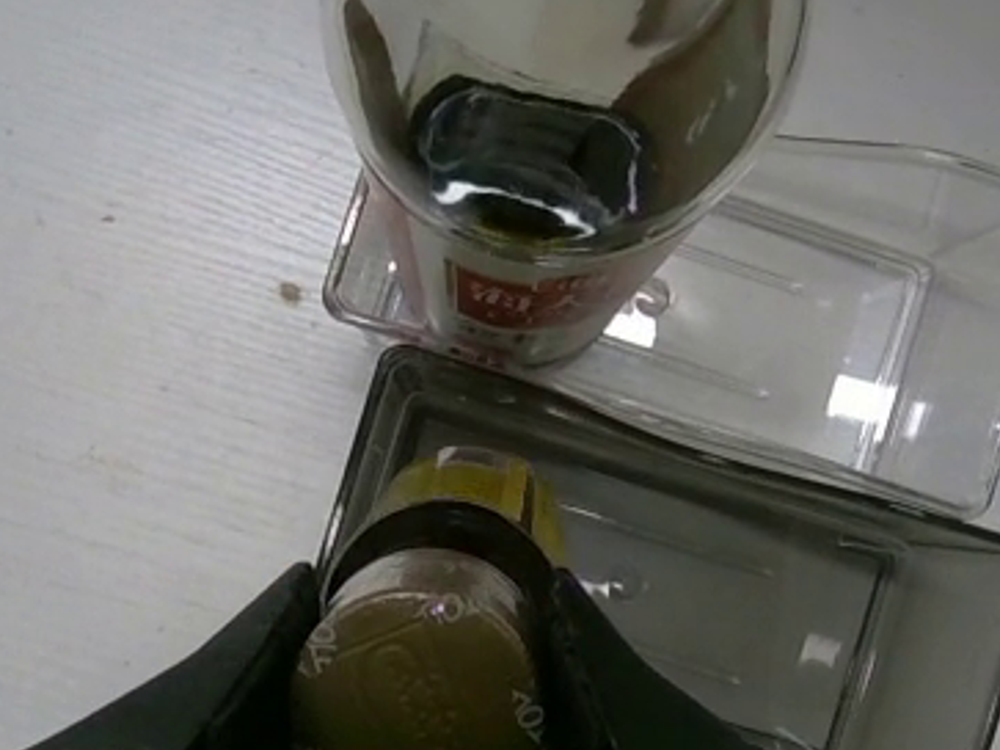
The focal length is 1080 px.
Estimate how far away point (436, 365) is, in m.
0.246
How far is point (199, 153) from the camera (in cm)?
30.7
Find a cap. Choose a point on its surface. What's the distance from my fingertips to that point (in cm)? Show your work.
Where the fingertips would meet: pixel (431, 594), depth ≈ 14.9 cm
Cap: pixel (417, 718), depth ≈ 11.4 cm
Forward = object depth - fingertip depth = 11.4 - 14.9 = -3.5 cm
Right of the fingertips ≈ 0.0 cm
Down from the fingertips ≈ 0.9 cm
Straight-line distance = √(forward² + right² + down²) = √((-3.5)² + 0.0² + 0.9²) = 3.6 cm
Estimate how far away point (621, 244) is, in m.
0.148
